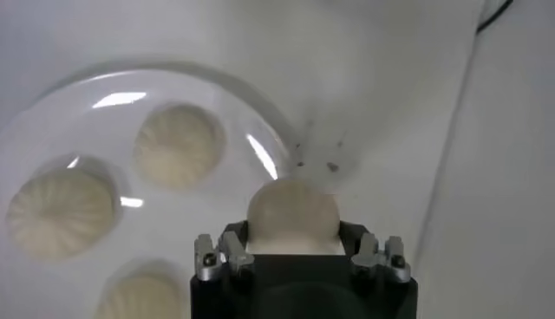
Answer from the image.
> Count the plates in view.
One plate
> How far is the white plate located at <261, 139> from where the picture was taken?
From where the picture was taken, the white plate located at <261, 139> is about 33.6 cm away.
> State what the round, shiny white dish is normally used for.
Serving or holding food
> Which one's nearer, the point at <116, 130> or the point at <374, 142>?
Checking the point at <116, 130> against the point at <374, 142>, the one with less depth is the point at <116, 130>.
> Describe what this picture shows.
A black gripper holds a pale, rounded bun at the edge of a white plate with more pleated buns on it, all on a white surface.
